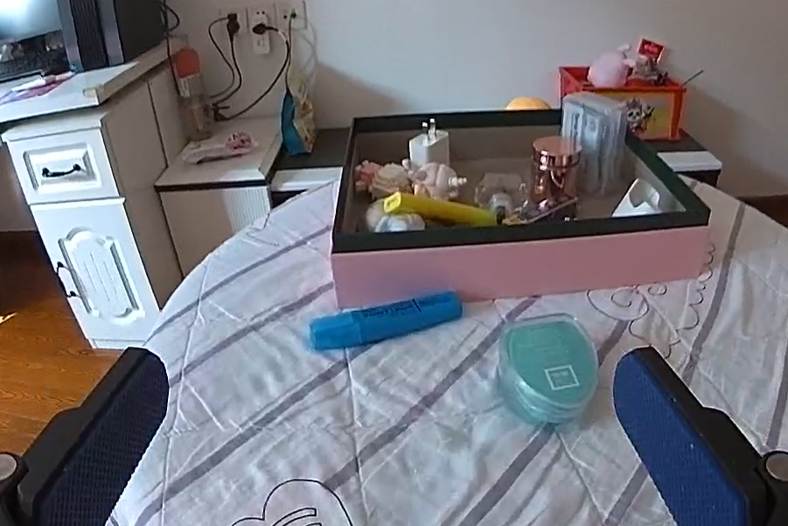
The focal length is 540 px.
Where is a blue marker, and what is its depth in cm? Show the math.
Pixel: (387, 319)
Edge pixels: (308, 337), (462, 308)
Size in the image = √((462 - 308)² + (337 - 308)²) = 157 px
Actual size ≈ 10.5 cm
Depth = focal length × actual size / size in the image = 540 × 10.5 / 157 = 36.1 cm
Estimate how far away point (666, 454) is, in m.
0.080
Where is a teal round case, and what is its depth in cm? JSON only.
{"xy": [550, 374], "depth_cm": 27.0}
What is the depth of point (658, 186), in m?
0.430
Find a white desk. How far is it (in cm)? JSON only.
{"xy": [50, 110], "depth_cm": 100.6}
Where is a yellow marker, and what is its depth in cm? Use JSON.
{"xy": [443, 211], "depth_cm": 40.1}
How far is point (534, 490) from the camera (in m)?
0.231
